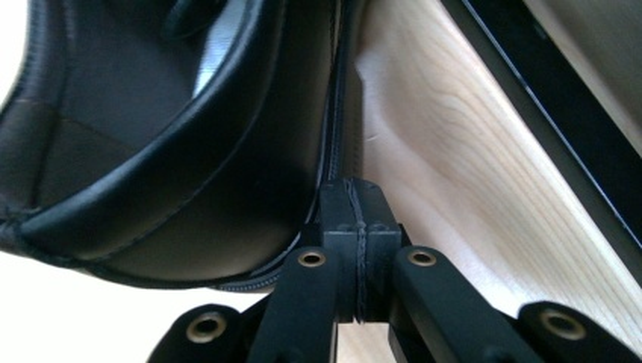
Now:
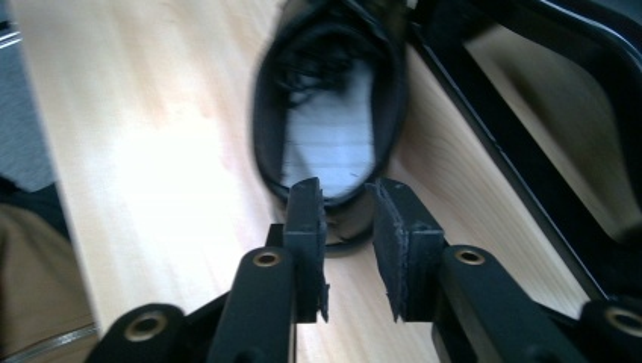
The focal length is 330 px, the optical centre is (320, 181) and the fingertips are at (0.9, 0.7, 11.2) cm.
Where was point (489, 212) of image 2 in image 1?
[524, 200]
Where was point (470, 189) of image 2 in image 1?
[497, 170]
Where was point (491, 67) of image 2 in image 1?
out of view
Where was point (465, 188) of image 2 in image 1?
[490, 168]
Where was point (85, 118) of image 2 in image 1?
out of view
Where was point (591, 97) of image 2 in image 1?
out of view
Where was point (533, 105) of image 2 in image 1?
[584, 43]
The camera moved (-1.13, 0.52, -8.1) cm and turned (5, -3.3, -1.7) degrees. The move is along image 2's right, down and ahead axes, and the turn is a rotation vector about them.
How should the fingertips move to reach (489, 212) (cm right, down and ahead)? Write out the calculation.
Match in image 1: (524, 200)
Lens distortion: small
With the camera's turn undone = (524, 200) rotated by (-5, 3.3, 1.7) degrees = (552, 237)
Parallax in x = 552 − 489 = 63 px
Pixels from centre = 552 − 320 = 232 px
Depth = (focal length × move right − pixels from centre × move ahead) / parallax = (330 × (-1.13) − 232 × (-8.1)) / 63 = (-372.9 − (-1879.2)) / 63 = 1506.3 / 63 = 23.9 cm
Right of the camera = (x − centre x) × depth / focal length = (489 − 320) × 23.9 / 330 = 12.2 cm
Down from the camera = (y − centre y) × depth / focal length = (212 − 181) × 23.9 / 330 = 2.2 cm
Offset = (right, down, depth) − fingertips = (12.2, 2.2, 23.9) − (0.9, 0.7, 11.2) = (11.3, 1.5, 12.7) cm
Between the fingers? no
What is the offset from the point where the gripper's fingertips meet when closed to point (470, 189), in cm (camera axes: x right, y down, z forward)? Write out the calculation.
Match in image 1: (497, 170)
Lens distortion: small
With the camera's turn undone = (497, 170) rotated by (-5, 3.3, 1.7) degrees = (522, 205)
Parallax in x = 522 − 470 = 52 px
Pixels from centre = 522 − 320 = 202 px
Depth = (focal length × move right − pixels from centre × move ahead) / parallax = (330 × (-1.13) − 202 × (-8.1)) / 52 = (-372.9 − (-1636.2)) / 52 = 1263.3 / 52 = 24.3 cm
Right of the camera = (x − centre x) × depth / focal length = (470 − 320) × 24.3 / 330 = 11.0 cm
Down from the camera = (y − centre y) × depth / focal length = (189 − 181) × 24.3 / 330 = 0.6 cm
Offset = (right, down, depth) − fingertips = (11.0, 0.6, 24.3) − (0.9, 0.7, 11.2) = (10.1, -0.1, 13.1) cm
Between the fingers? no
